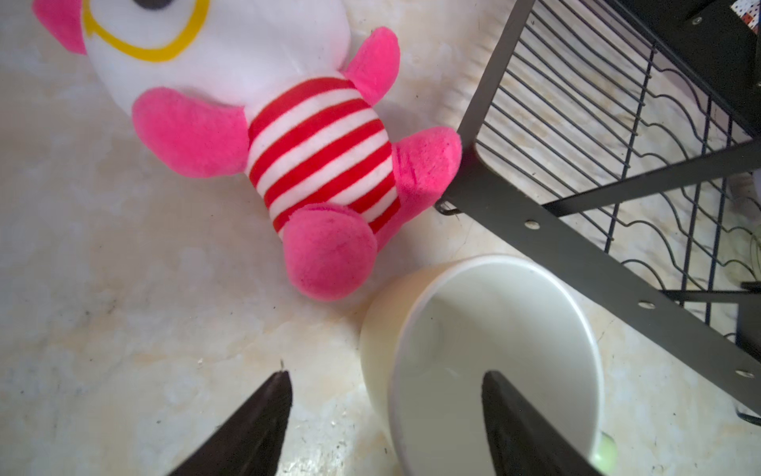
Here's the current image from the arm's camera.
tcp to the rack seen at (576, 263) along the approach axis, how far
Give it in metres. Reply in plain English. Depth-wise, along the approach, the rack seen at (576, 263) lies in front of the fingers by 0.084 metres.
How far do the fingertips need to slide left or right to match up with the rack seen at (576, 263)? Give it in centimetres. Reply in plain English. Seen from the wrist camera, the rack seen at (576, 263) is offset from the fingertips by 12.4 centimetres right.
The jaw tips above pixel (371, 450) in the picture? Yes.
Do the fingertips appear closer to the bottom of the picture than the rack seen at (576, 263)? Yes.
